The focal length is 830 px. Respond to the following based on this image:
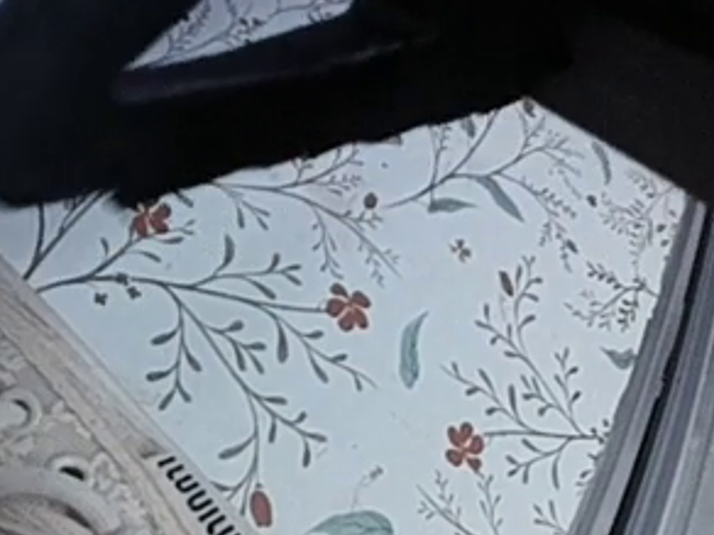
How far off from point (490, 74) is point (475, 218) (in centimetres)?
23.1

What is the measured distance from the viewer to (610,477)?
0.325m

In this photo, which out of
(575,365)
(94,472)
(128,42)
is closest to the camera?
(128,42)

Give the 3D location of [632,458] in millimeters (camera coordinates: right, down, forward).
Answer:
(119, 82, 341)

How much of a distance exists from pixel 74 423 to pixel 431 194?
209 mm

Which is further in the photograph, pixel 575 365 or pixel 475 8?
pixel 575 365

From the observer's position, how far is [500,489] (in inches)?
11.14

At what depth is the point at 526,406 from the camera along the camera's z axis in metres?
0.310

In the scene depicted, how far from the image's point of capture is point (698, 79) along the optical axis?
9.2 cm

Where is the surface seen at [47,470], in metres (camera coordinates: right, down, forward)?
(-0.051, 0.035, 0.131)

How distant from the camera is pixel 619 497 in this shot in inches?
12.78

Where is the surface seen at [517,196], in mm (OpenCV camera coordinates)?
(72, -31, 367)

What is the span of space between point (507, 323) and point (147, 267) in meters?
0.151

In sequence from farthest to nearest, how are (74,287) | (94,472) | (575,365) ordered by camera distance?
(575,365)
(74,287)
(94,472)

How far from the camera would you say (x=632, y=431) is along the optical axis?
34.9cm

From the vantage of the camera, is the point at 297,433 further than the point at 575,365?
No

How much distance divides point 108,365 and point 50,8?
163mm

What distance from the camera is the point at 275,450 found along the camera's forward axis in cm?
23.3

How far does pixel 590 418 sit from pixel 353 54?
0.895 ft

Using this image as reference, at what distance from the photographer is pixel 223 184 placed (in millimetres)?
263

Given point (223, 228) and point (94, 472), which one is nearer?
point (94, 472)

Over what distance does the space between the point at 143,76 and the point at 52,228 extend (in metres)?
0.156

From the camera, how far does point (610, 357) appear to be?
14.19 inches
